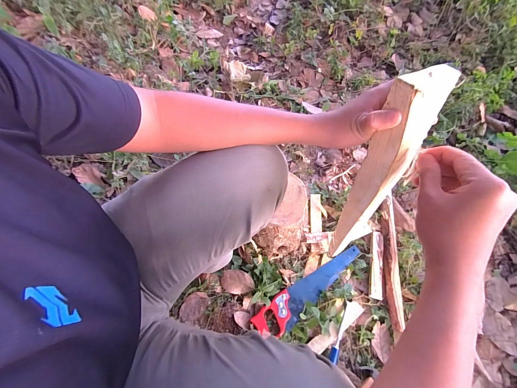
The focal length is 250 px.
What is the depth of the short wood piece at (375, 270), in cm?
81.0
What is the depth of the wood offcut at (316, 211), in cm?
88.1
